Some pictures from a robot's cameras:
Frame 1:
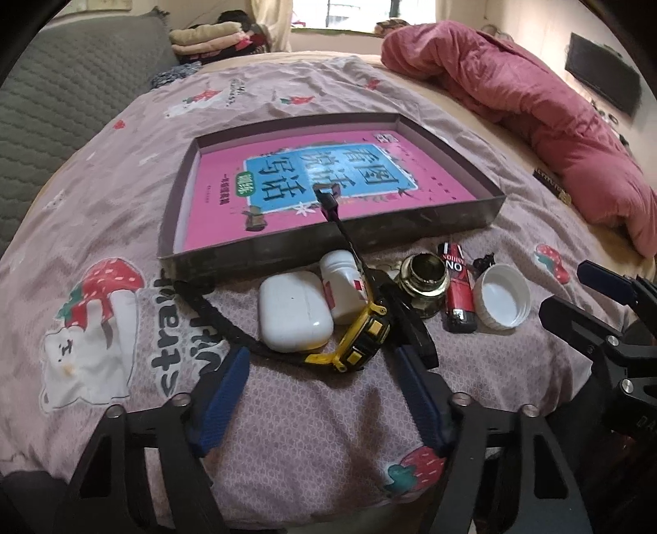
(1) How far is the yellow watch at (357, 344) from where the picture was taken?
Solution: 12.2 centimetres.
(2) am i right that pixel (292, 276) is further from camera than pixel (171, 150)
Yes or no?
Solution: No.
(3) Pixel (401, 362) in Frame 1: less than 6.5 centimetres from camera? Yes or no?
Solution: No.
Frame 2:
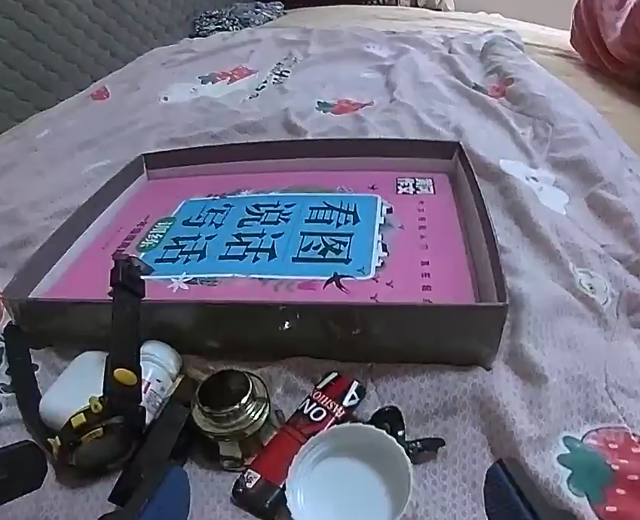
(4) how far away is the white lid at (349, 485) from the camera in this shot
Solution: 16.8 centimetres.
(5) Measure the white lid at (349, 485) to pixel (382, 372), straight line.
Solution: 7.0 centimetres.
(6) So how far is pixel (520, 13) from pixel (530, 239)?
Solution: 281.3 centimetres.
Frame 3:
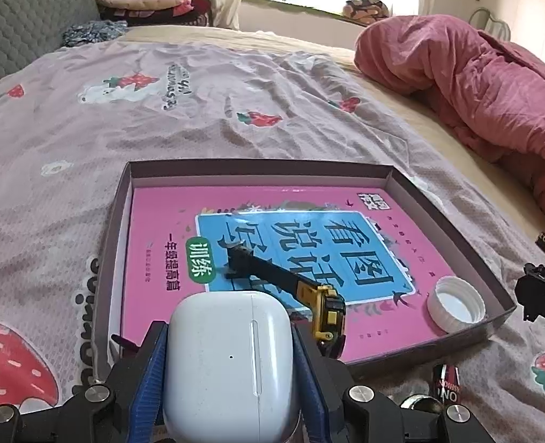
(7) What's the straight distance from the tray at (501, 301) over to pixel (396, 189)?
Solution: 18.6 centimetres.
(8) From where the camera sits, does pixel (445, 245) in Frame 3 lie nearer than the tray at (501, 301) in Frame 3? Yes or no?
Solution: No.
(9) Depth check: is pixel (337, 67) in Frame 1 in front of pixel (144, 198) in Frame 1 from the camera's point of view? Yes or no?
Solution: No.
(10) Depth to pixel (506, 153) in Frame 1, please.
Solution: 38.7 centimetres.
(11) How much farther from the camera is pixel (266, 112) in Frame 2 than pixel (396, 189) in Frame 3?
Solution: 18.8 centimetres.
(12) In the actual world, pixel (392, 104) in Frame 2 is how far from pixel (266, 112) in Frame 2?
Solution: 15.7 centimetres.
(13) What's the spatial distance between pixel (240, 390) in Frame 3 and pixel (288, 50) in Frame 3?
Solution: 130.8 centimetres.
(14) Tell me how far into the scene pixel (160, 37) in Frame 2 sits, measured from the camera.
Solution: 120.3 centimetres.
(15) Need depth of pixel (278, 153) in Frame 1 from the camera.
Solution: 27.9 centimetres.
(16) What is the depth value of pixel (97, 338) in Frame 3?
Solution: 14.7 centimetres.
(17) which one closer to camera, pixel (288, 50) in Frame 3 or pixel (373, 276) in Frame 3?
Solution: Pixel (373, 276) in Frame 3.
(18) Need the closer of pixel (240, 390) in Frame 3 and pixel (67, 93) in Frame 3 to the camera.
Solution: Pixel (240, 390) in Frame 3.
